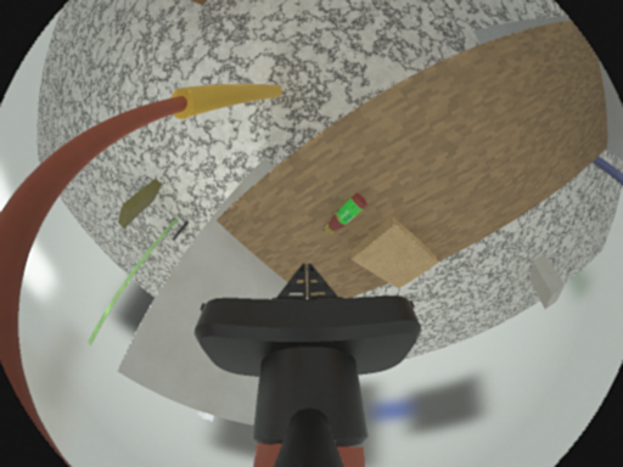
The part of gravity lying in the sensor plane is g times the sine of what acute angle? 39 deg.
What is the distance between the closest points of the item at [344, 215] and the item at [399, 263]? 0.091 m.
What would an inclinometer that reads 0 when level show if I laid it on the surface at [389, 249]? 0 deg.
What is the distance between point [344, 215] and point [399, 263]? 0.253 m.
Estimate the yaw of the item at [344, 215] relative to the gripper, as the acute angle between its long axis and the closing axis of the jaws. 54 deg.
